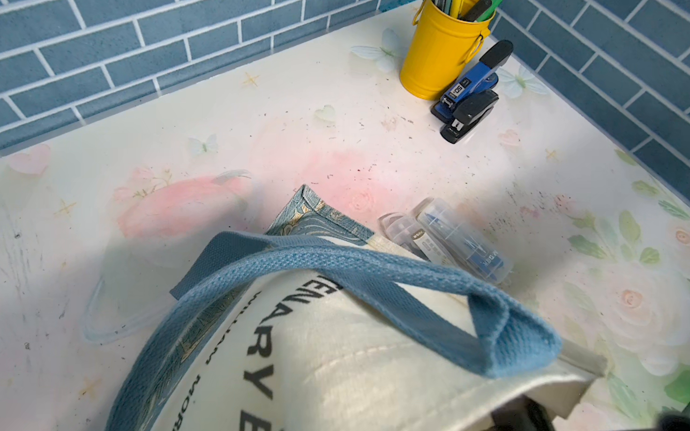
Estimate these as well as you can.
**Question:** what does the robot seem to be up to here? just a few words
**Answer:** handling a tote bag

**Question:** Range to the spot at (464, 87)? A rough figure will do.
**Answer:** 53cm

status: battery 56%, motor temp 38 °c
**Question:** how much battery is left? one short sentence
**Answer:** the battery is at 56%.

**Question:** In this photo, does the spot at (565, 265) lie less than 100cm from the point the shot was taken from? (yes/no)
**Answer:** Yes

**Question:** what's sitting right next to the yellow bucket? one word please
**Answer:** stapler

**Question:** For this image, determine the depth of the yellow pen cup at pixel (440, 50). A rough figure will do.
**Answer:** 50cm

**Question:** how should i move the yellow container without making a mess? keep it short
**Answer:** keep it upright

